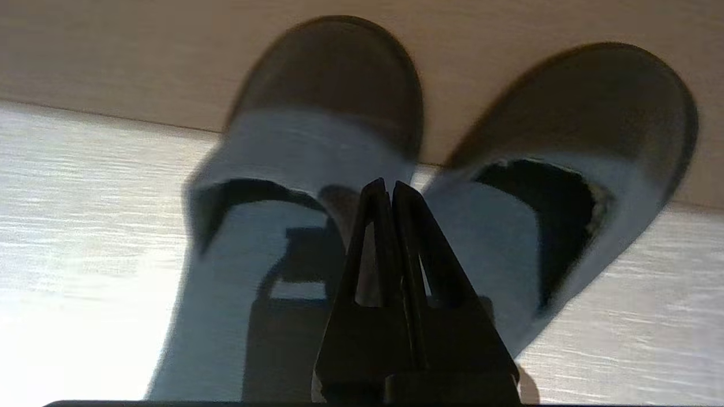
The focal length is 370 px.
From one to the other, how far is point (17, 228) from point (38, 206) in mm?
14

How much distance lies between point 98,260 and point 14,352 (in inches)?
1.96

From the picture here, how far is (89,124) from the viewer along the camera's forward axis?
0.661ft

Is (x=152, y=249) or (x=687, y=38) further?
(x=687, y=38)

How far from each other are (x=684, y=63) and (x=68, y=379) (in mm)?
394

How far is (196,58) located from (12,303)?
0.154 m

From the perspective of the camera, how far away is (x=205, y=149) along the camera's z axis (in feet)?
0.666

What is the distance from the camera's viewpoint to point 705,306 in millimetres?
197

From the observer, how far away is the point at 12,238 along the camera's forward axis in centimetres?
18.0

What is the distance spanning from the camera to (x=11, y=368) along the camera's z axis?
0.163 m

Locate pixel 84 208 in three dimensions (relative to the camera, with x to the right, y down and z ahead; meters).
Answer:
(-0.141, 0.002, 0.187)

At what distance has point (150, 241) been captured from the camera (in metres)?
0.185

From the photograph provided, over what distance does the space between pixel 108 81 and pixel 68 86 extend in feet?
0.069

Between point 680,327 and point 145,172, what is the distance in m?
0.292

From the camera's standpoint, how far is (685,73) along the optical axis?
0.245 meters

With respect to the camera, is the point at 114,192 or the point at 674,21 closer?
the point at 114,192

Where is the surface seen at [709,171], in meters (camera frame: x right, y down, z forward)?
(0.209, -0.019, 0.223)

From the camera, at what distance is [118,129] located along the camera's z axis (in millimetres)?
202

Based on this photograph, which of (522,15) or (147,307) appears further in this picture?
(522,15)

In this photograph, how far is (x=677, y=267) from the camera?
0.667 ft

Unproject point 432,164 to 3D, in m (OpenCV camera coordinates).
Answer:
(0.040, -0.022, 0.214)
